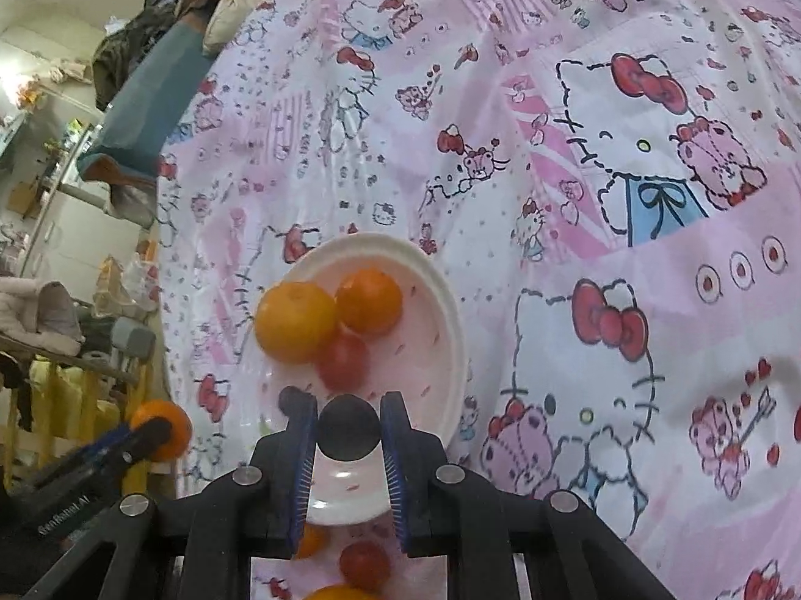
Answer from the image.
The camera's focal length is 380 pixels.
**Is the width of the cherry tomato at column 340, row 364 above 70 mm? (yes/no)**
no

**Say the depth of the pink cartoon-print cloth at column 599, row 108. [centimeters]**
16.8 cm

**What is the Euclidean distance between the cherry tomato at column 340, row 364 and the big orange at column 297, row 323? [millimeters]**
41 mm

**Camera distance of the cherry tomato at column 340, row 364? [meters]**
0.244 m

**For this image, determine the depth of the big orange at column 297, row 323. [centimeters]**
25.1 cm

